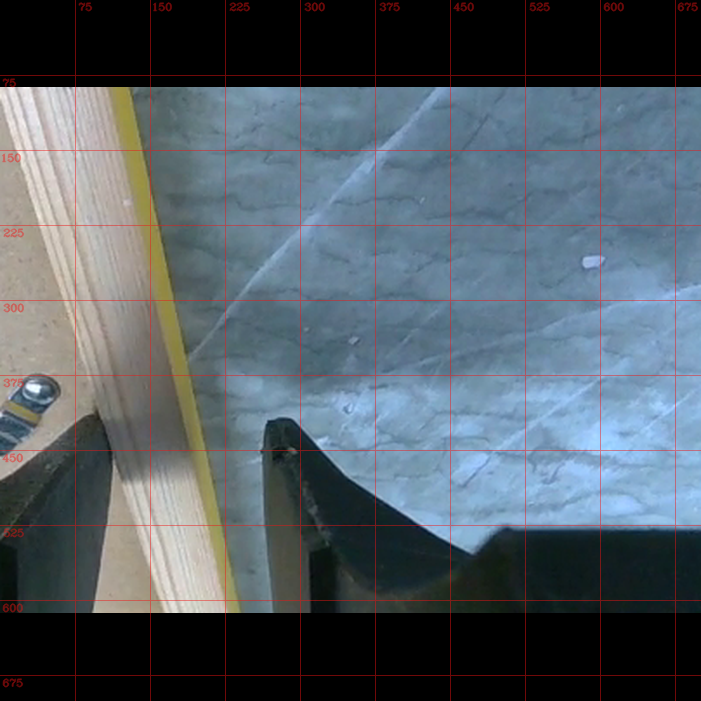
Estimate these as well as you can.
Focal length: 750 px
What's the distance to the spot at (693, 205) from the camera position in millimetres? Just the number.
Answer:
152
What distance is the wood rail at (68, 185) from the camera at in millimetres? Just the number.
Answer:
109
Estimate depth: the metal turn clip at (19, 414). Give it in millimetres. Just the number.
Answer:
147
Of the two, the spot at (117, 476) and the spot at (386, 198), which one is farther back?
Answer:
spot at (117, 476)
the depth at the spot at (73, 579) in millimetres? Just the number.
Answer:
105
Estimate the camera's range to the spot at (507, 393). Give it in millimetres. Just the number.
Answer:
173
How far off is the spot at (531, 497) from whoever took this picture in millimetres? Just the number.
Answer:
196
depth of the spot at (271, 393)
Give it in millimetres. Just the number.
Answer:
162
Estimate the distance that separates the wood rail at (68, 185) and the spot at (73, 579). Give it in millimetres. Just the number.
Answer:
59
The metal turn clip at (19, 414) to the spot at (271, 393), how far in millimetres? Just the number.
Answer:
53
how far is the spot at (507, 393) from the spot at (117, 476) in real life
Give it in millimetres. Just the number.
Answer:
88
